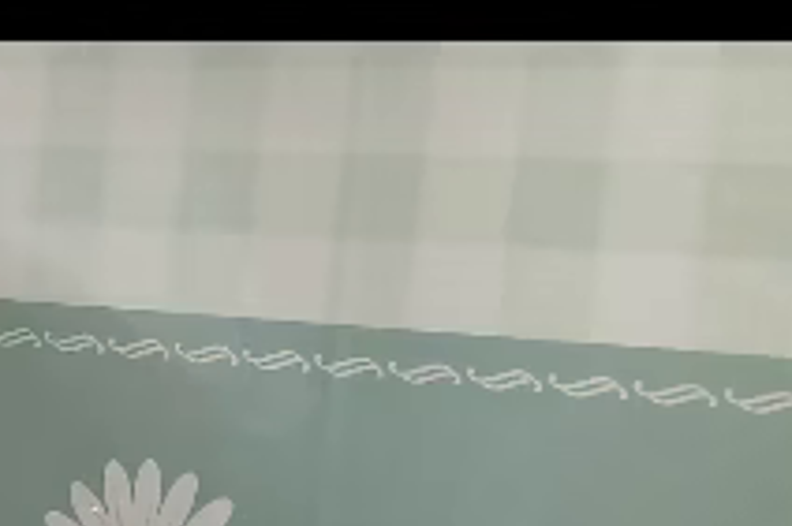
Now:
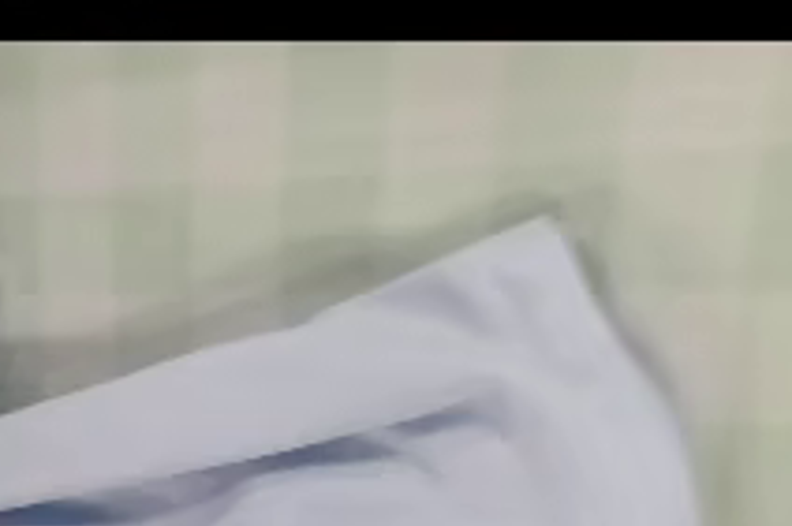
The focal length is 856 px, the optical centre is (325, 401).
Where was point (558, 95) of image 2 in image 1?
out of view
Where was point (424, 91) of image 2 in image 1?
out of view
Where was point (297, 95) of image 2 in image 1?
out of view
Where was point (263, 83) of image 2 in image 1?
out of view
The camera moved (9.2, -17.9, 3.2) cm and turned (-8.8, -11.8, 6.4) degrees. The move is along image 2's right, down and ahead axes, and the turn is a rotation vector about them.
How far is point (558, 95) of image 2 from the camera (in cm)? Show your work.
Match in image 1: out of view, so can't triangulate
Depth by eye ≈ 26.4 cm
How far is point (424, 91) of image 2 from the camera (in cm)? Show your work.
Match in image 1: out of view, so can't triangulate
Depth by eye ≈ 28.0 cm
